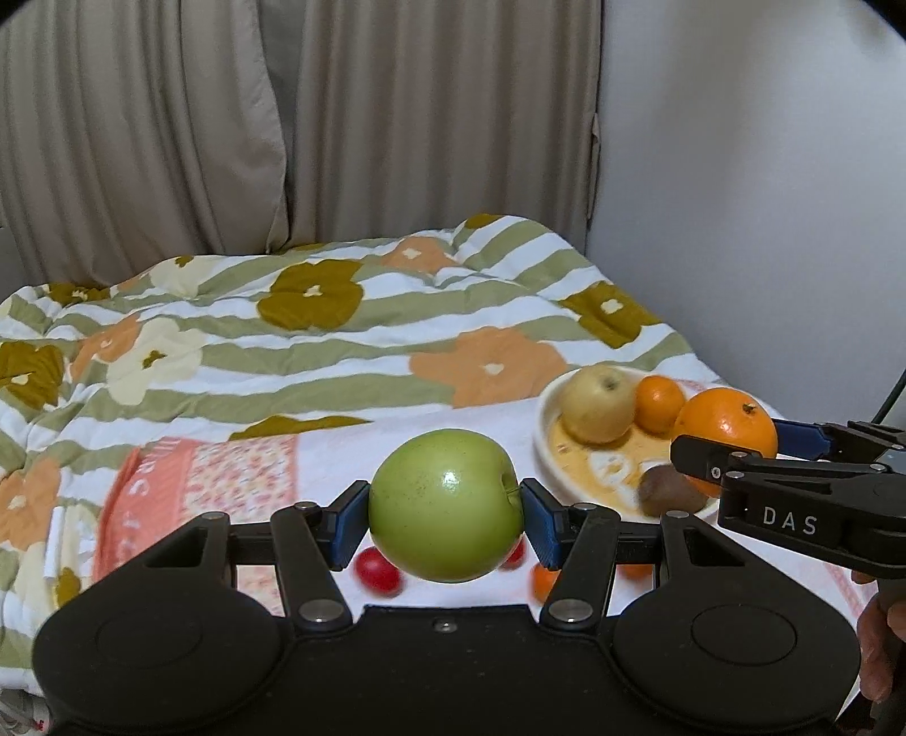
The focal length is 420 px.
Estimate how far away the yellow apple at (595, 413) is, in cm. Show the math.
Real size ≈ 7.3 cm
Endpoints: (592, 445), (601, 365)
Size in pixels = √((601 - 592)² + (445 - 365)²) = 81 px
Depth = focal length × real size / size in pixels = 420 × 7.3 / 81 = 37.9 cm
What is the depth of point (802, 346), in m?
0.68
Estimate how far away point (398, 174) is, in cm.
121.0
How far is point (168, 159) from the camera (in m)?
0.92
